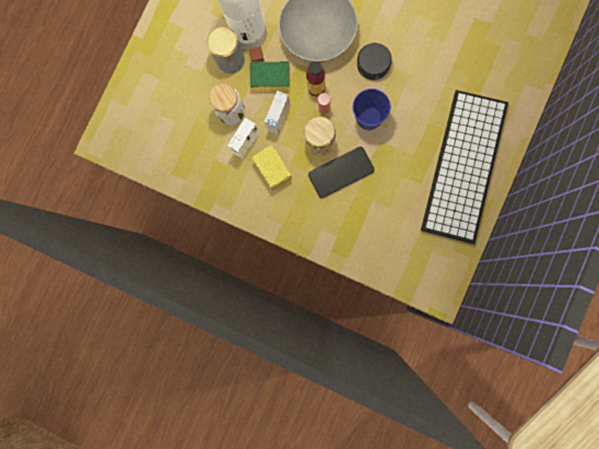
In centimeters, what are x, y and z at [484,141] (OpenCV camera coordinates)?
(44.5, -20.0, 126.8)

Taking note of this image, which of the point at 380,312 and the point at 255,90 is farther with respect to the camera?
the point at 380,312

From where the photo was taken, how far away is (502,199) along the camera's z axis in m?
1.27

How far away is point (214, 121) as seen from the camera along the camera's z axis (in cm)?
132.9

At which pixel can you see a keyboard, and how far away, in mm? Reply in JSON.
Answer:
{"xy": [465, 166], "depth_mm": 1267}

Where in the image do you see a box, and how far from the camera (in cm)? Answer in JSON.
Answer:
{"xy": [244, 138], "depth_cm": 124.1}

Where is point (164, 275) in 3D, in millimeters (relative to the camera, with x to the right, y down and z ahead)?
(-289, 110, 1127)

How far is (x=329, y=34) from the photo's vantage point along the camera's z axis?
1332 millimetres

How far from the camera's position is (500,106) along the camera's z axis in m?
1.27

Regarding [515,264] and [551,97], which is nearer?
[515,264]

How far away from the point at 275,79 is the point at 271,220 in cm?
34.6

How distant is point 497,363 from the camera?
193.8cm

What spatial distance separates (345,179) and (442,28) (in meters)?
0.45

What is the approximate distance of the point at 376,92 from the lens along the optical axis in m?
1.24

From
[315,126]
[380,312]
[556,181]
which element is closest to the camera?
[556,181]

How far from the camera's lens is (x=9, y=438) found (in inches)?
72.26

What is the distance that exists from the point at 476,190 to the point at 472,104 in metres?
0.21

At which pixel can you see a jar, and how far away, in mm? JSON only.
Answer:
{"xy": [226, 104], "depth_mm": 1218}

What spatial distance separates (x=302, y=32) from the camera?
1335 millimetres

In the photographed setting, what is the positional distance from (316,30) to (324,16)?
0.04 metres
